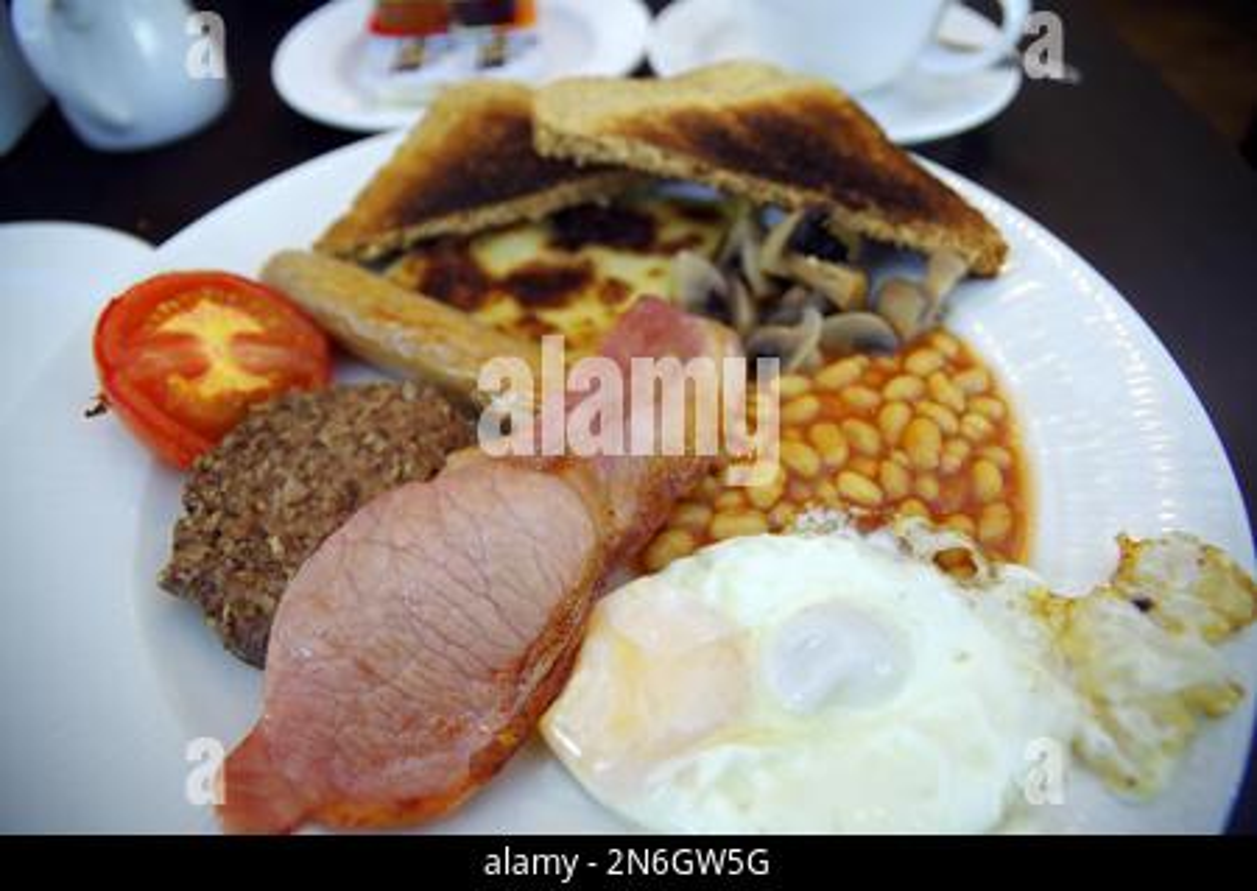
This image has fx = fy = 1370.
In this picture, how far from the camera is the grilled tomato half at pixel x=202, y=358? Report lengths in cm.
30.7 centimeters.
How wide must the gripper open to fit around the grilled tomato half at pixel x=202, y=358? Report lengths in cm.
5.1 centimeters.
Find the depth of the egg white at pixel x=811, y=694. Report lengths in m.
0.246 meters.
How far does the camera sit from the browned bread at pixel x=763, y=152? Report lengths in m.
0.353 meters.
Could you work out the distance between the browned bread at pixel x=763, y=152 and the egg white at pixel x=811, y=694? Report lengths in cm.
16.1 centimeters.
